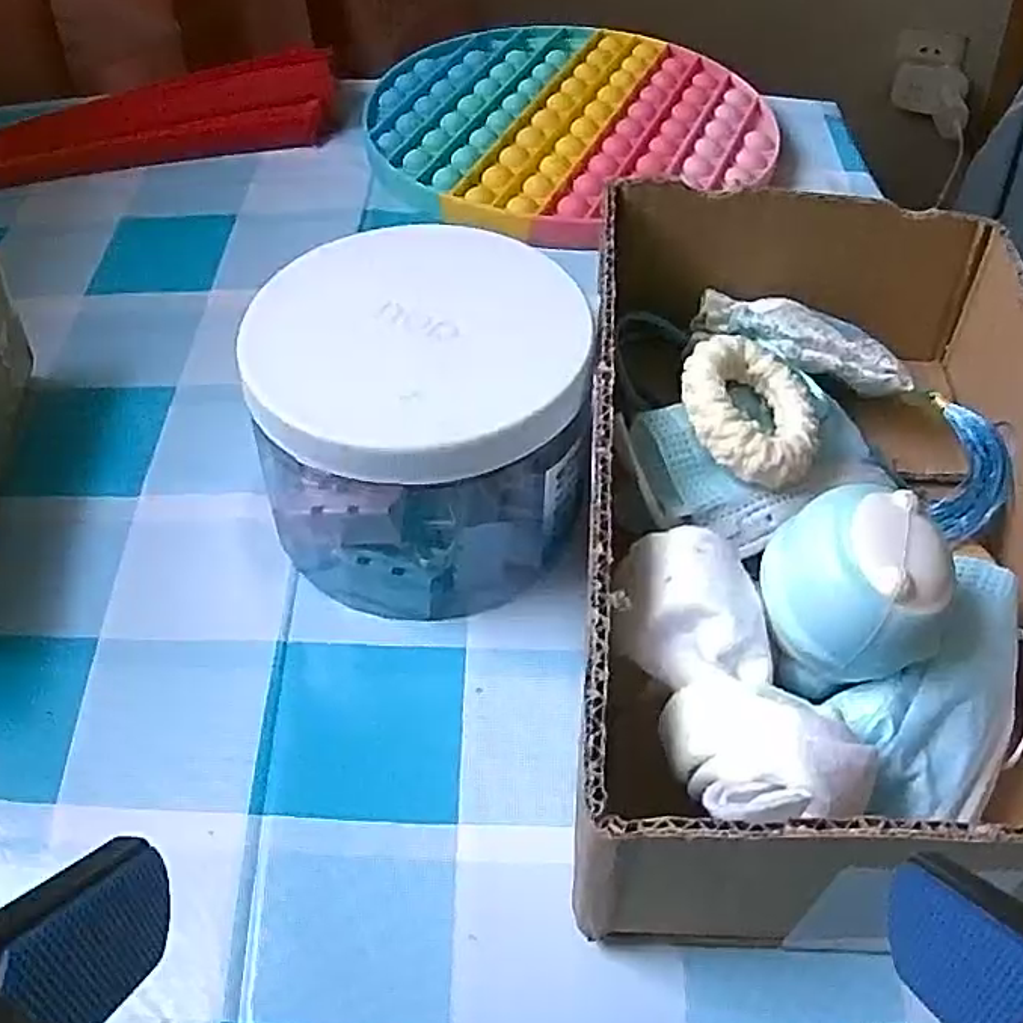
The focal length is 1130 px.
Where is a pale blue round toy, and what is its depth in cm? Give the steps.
Location: (853, 589)
Edge pixels: (830, 490), (891, 680)
Size in pixels = √((891 - 830)² + (680 - 490)²) = 200 px
Real size ≈ 4.6 cm
Distance = focal length × real size / size in pixels = 1130 × 4.6 / 200 = 26.0 cm
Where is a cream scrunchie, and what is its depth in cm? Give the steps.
Location: (750, 411)
Edge pixels: (682, 364), (818, 457)
Size in pixels = √((818 - 682)² + (457 - 364)²) = 165 px
Real size ≈ 4.5 cm
Distance = focal length × real size / size in pixels = 1130 × 4.5 / 165 = 30.8 cm
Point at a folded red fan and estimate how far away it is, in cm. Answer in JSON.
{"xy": [76, 151], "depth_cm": 46.1}
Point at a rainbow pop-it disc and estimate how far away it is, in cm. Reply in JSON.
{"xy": [574, 129], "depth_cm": 47.8}
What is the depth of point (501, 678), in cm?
30.8
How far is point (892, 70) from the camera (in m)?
1.143
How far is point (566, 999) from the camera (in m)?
0.252
